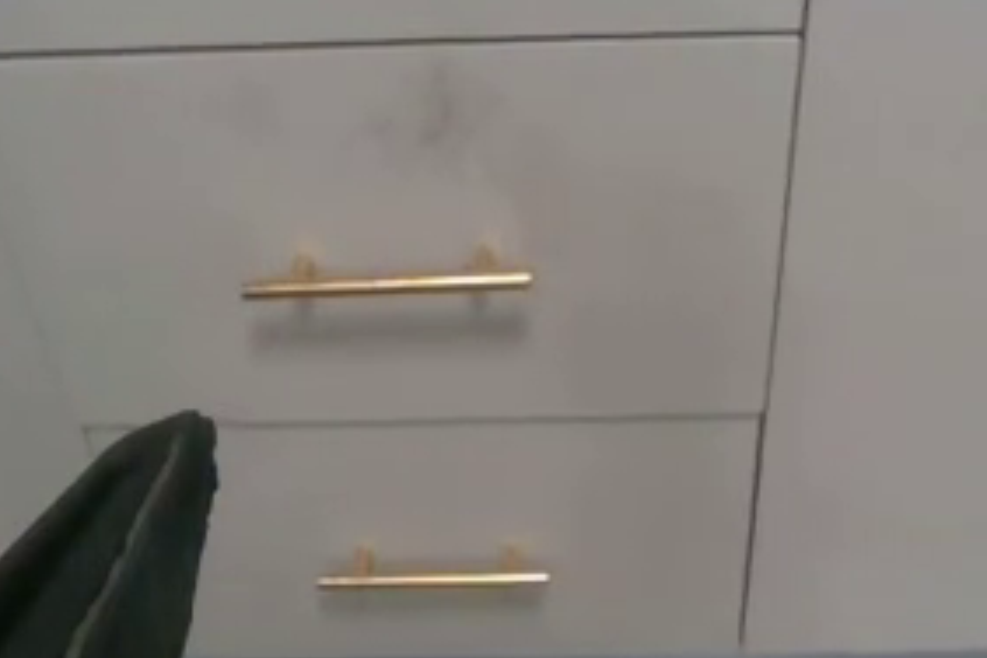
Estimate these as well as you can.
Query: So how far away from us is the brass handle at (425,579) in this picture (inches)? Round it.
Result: about 31 in
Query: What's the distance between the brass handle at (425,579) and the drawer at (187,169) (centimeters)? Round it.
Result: about 32 cm
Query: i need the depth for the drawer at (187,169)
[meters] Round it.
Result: about 0.58 m
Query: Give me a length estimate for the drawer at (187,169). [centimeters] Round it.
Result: about 41 cm
